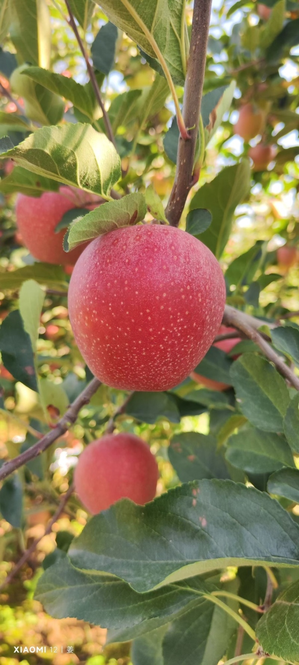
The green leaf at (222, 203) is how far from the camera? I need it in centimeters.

31.8 cm from the camera.

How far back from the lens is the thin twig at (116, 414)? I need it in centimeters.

Depth: 35.6 cm.

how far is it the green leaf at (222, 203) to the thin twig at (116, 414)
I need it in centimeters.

Just about 14.6 cm.

